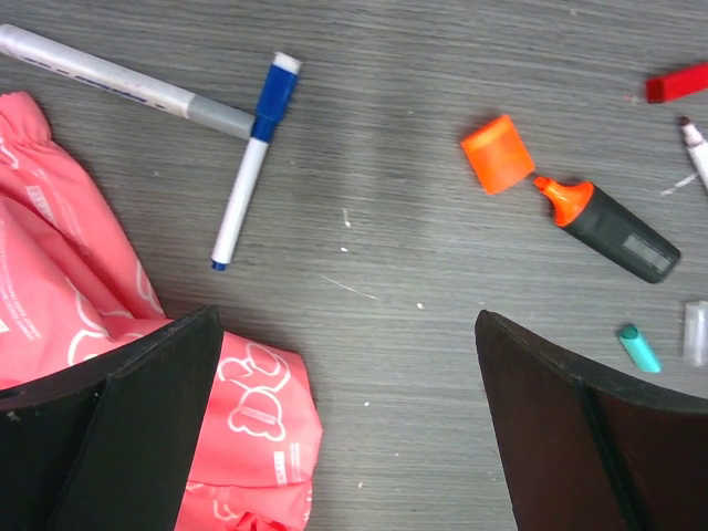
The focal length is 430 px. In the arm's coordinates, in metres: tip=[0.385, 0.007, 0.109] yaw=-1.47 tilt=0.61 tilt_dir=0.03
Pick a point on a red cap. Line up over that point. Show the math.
Red cap: pixel (687, 82)
Going straight down, the gripper lands at: (340, 251)
Error right in the picture ≈ 0.168 m
Error up in the picture ≈ 0.090 m
Picture right, in the arm's axes = (cos(yaw), sin(yaw)) = (cos(-1.47), sin(-1.47)) = (0.101, -0.995)
Picture up, in the arm's axes = (-sin(yaw), cos(yaw)) = (0.995, 0.101)
Move = error right × picture right + error up × picture up = 0.168 × (0.101, -0.995) + 0.090 × (0.995, 0.101) = (0.107, -0.158) m
Target = tip + move = (0.385, 0.007) + (0.107, -0.158) = (0.492, -0.151) m
Distance to move = √(0.107² + (-0.158)²) = 0.191 m
Lined up before the move (within 0.02 m)? 0.191 ≥ 0.02, so no
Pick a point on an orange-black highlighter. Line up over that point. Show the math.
Orange-black highlighter: pixel (589, 215)
Going straight down, the gripper lands at: (340, 251)
Error right in the picture ≈ 0.128 m
Error up in the picture ≈ 0.024 m
Picture right, in the arm's axes = (cos(yaw), sin(yaw)) = (cos(-1.47), sin(-1.47)) = (0.101, -0.995)
Picture up, in the arm's axes = (-sin(yaw), cos(yaw)) = (0.995, 0.101)
Move = error right × picture right + error up × picture up = 0.128 × (0.101, -0.995) + 0.024 × (0.995, 0.101) = (0.037, -0.125) m
Target = tip + move = (0.385, 0.007) + (0.037, -0.125) = (0.422, -0.118) m
Distance to move = √(0.037² + (-0.125)²) = 0.130 m
Lined up before the move (within 0.02 m)? 0.130 ≥ 0.02, so no
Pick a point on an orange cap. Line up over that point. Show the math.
Orange cap: pixel (500, 159)
Going straight down, the gripper lands at: (340, 251)
Error right in the picture ≈ 0.079 m
Error up in the picture ≈ 0.051 m
Picture right, in the arm's axes = (cos(yaw), sin(yaw)) = (cos(-1.47), sin(-1.47)) = (0.101, -0.995)
Picture up, in the arm's axes = (-sin(yaw), cos(yaw)) = (0.995, 0.101)
Move = error right × picture right + error up × picture up = 0.079 × (0.101, -0.995) + 0.051 × (0.995, 0.101) = (0.059, -0.073) m
Target = tip + move = (0.385, 0.007) + (0.059, -0.073) = (0.444, -0.066) m
Distance to move = √(0.059² + (-0.073)²) = 0.094 m
Lined up before the move (within 0.02 m)? 0.094 ≥ 0.02, so no
